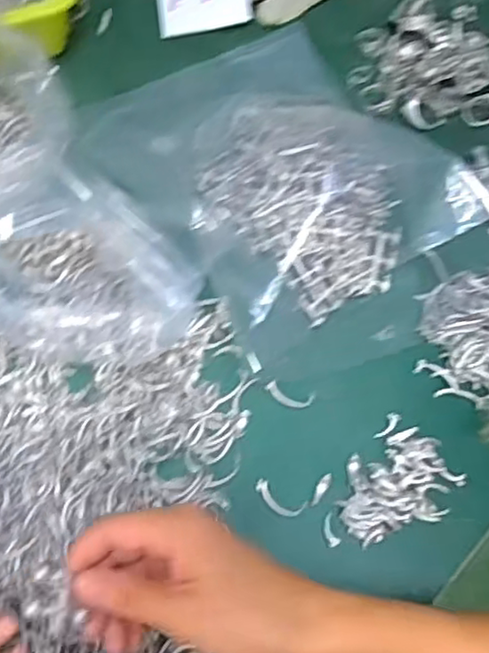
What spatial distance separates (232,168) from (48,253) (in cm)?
15.5

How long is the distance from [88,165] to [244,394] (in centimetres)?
20.7

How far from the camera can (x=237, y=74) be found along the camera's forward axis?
549 millimetres

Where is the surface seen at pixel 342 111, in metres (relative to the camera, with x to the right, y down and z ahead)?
(0.074, -0.166, 0.543)

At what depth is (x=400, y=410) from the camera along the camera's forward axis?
0.45 m

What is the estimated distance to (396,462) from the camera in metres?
0.43

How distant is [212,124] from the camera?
20.86 inches

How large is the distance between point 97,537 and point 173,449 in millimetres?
133

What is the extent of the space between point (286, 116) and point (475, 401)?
258 mm

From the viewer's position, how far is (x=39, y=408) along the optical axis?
435mm

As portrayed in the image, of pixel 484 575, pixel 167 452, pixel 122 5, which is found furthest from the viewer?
pixel 484 575

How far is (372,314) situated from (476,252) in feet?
0.29

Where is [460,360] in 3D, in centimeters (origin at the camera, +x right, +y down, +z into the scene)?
(14.3, 2.5, 46.4)

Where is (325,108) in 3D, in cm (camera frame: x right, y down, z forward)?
(6.0, -16.9, 54.2)

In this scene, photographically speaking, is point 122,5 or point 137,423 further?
point 122,5

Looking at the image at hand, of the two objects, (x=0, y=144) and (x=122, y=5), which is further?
(x=122, y=5)

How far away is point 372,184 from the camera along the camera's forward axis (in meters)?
0.50

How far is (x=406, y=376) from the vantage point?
1.517ft

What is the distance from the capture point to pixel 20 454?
41.6cm

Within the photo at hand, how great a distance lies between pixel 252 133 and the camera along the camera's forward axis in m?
0.53

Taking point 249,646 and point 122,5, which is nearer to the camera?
point 249,646

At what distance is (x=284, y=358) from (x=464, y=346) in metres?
0.12

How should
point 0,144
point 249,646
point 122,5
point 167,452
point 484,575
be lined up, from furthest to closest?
point 484,575 → point 122,5 → point 0,144 → point 167,452 → point 249,646
